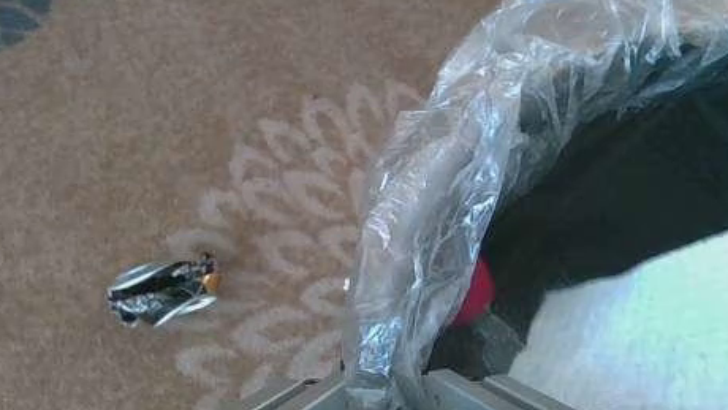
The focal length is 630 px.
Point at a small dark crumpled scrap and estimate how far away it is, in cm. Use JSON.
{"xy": [162, 292], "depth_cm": 44.0}
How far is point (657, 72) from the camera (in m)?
0.186
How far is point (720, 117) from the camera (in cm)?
21.7
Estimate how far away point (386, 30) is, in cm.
64.2
